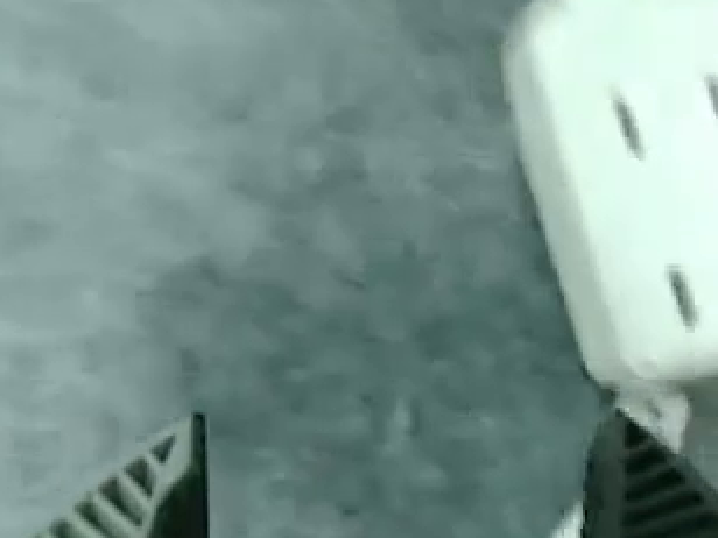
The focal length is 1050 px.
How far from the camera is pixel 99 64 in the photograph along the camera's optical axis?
0.14m

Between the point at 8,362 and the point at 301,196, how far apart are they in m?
0.05

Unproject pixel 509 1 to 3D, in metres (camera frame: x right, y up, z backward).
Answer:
(0.022, 0.039, -0.154)

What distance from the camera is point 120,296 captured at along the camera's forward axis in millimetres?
144

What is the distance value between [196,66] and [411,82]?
0.03 metres

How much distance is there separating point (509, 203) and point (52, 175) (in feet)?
0.21

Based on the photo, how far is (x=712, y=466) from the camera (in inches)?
6.36

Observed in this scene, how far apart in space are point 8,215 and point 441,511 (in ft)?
0.24

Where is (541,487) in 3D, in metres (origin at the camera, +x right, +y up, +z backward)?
(0.027, -0.032, -0.156)

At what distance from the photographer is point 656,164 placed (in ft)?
0.45

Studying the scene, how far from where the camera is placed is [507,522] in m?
0.15

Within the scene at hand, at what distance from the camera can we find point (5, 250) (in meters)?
0.14

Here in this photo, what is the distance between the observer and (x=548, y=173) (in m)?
0.14

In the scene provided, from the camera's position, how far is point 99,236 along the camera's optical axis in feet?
0.47

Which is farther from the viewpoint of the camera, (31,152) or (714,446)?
(714,446)

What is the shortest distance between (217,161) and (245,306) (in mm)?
21

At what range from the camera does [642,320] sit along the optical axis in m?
0.13

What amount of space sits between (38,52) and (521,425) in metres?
0.09

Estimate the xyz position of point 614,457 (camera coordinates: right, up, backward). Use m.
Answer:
(0.028, -0.021, -0.117)
